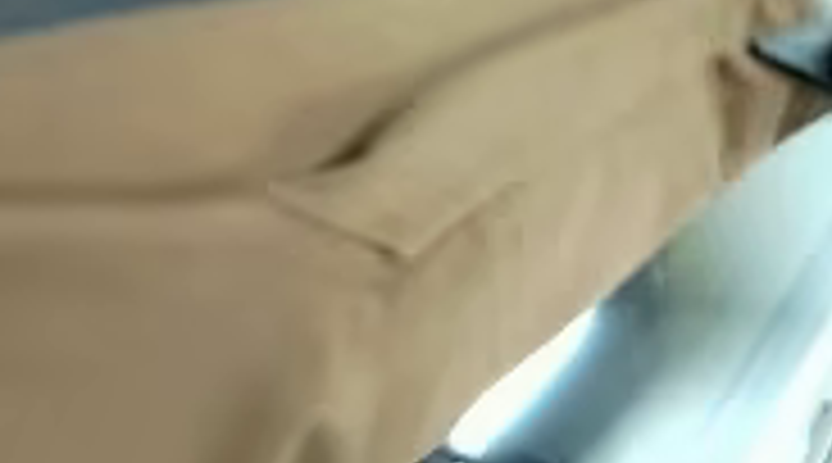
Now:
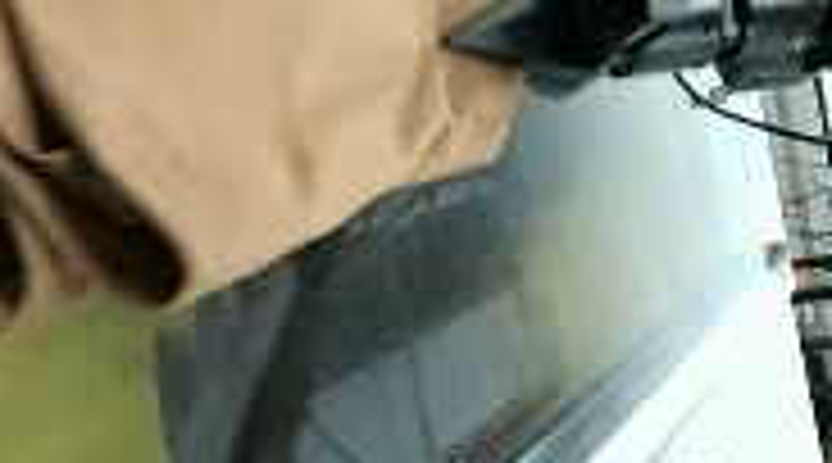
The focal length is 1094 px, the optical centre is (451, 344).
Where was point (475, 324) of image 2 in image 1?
[659, 358]
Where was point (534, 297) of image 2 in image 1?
[711, 298]
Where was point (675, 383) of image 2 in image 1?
[828, 328]
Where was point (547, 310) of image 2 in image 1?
[721, 305]
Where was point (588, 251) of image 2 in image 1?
[761, 221]
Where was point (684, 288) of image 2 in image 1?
out of view
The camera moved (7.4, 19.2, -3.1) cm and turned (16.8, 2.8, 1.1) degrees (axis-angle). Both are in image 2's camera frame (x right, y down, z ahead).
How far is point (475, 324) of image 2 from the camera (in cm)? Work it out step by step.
Same point in image 1: (659, 358)
Lens distortion: small
With the camera's turn undone = (659, 358) rotated by (-16.8, -2.8, -1.1) degrees = (616, 684)
Shift in y = 684 - 324 = 360 px
Pixels from centre = 684 - 344 = 340 px
Depth = (focal length · move down - pixels from centre · move ahead) / shift = (1094 · 19.2 - 340 · (-3.1)) / 360 = (21004.8 - (-1054)) / 360 = 22058.8 / 360 = 61.3 cm
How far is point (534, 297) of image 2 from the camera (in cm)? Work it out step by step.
Same point in image 1: (711, 298)
Lens distortion: small
With the camera's turn undone = (711, 298) rotated by (-16.8, -2.8, -1.1) degrees = (664, 619)
Shift in y = 619 - 297 = 322 px
Pixels from centre = 619 - 344 = 275 px
Depth = (focal length · move down - pixels from centre · move ahead) / shift = (1094 · 19.2 - 275 · (-3.1)) / 322 = (21004.8 - (-852.5)) / 322 = 21857.3 / 322 = 67.9 cm
